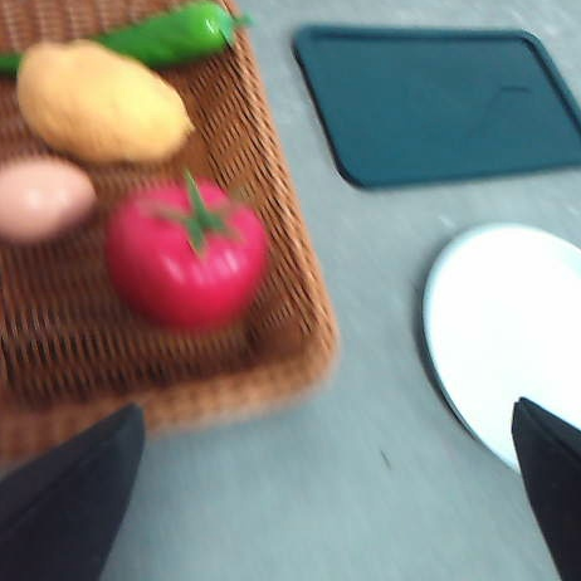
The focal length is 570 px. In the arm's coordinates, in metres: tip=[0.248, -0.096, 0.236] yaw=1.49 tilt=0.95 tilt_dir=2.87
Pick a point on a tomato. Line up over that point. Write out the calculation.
Tomato: at (185, 248)
Spot straight below the gripper: (226, 553)
Offset right in the image ≈ -0.042 m
Offset up in the image ≈ 0.123 m
Image right, in the arm's axes = (cos(yaw), sin(yaw)) = (cos(1.49), sin(1.49)) = (0.081, 0.997)
Image up, in the arm's axes = (-sin(yaw), cos(yaw)) = (-0.997, 0.081)
Move = offset right · image right + offset up · image up = -0.042 · (0.081, 0.997) + 0.123 · (-0.997, 0.081) = (-0.126, -0.032) m
Goal = tip + move = (0.248, -0.096) + (-0.126, -0.032) = (0.122, -0.128) m
Distance to move = √((-0.126)² + (-0.032)²) = 0.130 m
Lined up already (within 0.02 m)? 0.130 ≥ 0.02, so no
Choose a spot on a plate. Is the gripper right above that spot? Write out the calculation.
Plate: at (528, 320)
Spot straight below the gripper: (226, 553)
Offset right in the image ≈ 0.205 m
Offset up in the image ≈ 0.162 m
Image right, in the arm's axes = (cos(yaw), sin(yaw)) = (cos(1.49), sin(1.49)) = (0.081, 0.997)
Image up, in the arm's axes = (-sin(yaw), cos(yaw)) = (-0.997, 0.081)
Move = offset right · image right + offset up · image up = 0.205 · (0.081, 0.997) + 0.162 · (-0.997, 0.081) = (-0.145, 0.218) m
Goal = tip + move = (0.248, -0.096) + (-0.145, 0.218) = (0.103, 0.122) m
Distance to move = √((-0.145)² + 0.218²) = 0.262 m
Lined up (within 0.02 m)? 0.262 ≥ 0.02, so no
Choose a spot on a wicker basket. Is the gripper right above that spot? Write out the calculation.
Wicker basket: at (34, 351)
Spot straight below the gripper: (226, 553)
Offset right in the image ≈ -0.113 m
Offset up in the image ≈ 0.092 m
Image right, in the arm's axes = (cos(yaw), sin(yaw)) = (cos(1.49), sin(1.49)) = (0.081, 0.997)
Image up, in the arm's axes = (-sin(yaw), cos(yaw)) = (-0.997, 0.081)
Move = offset right · image right + offset up · image up = -0.113 · (0.081, 0.997) + 0.092 · (-0.997, 0.081) = (-0.101, -0.105) m
Goal = tip + move = (0.248, -0.096) + (-0.101, -0.105) = (0.147, -0.201) m
Distance to move = √((-0.101)² + (-0.105)²) = 0.146 m
Lined up (within 0.02 m)? 0.146 ≥ 0.02, so no
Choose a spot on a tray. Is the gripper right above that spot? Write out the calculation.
Tray: at (419, 106)
Spot straight below the gripper: (226, 553)
Offset right in the image ≈ 0.129 m
Offset up in the image ≈ 0.353 m
Image right, in the arm's axes = (cos(yaw), sin(yaw)) = (cos(1.49), sin(1.49)) = (0.081, 0.997)
Image up, in the arm's axes = (-sin(yaw), cos(yaw)) = (-0.997, 0.081)
Move = offset right · image right + offset up · image up = 0.129 · (0.081, 0.997) + 0.353 · (-0.997, 0.081) = (-0.341, 0.157) m
Goal = tip + move = (0.248, -0.096) + (-0.341, 0.157) = (-0.093, 0.061) m
Distance to move = √((-0.341)² + 0.157²) = 0.375 m
Lined up (within 0.02 m)? 0.375 ≥ 0.02, so no
